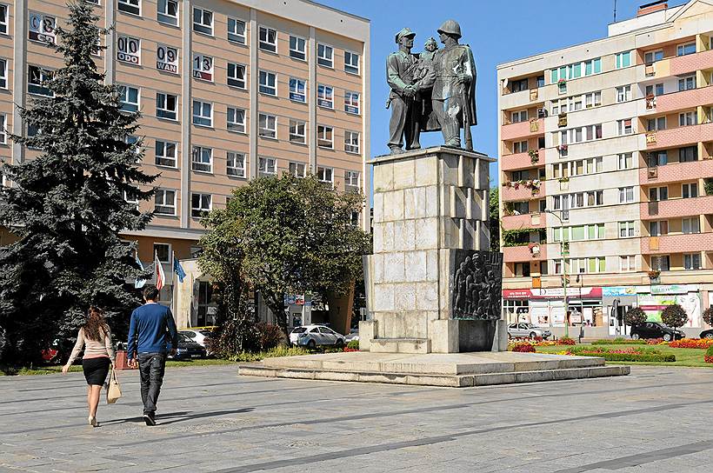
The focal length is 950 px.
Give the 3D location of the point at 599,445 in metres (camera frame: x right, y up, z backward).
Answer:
(2.76, -2.37, -10.77)

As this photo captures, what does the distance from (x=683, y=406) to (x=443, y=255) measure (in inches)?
325

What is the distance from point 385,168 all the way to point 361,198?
96.3ft

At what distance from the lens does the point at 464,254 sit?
23.0 meters

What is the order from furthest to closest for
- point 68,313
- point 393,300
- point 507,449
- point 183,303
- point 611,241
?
1. point 611,241
2. point 183,303
3. point 68,313
4. point 393,300
5. point 507,449

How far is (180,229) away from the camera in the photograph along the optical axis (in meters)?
58.2

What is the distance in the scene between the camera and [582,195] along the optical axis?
7862 cm

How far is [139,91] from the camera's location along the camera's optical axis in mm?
56906

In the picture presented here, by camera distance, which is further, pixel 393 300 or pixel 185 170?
pixel 185 170

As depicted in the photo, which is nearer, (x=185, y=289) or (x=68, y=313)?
(x=68, y=313)

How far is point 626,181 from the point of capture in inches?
2955

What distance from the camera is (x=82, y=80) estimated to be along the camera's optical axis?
34125mm

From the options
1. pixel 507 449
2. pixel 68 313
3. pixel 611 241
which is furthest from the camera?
pixel 611 241

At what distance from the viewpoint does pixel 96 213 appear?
3384 cm

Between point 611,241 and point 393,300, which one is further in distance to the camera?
point 611,241

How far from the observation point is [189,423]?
44.0 ft

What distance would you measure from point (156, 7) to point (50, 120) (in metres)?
26.2

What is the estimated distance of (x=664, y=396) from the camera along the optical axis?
57.6ft

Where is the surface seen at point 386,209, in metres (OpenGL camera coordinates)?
(0.77, 0.70, -24.23)

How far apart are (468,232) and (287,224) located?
24.6m

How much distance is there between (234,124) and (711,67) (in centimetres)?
3527

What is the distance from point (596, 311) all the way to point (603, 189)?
9852mm

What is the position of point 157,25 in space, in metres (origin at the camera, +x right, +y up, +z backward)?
(-12.22, 12.97, -58.41)
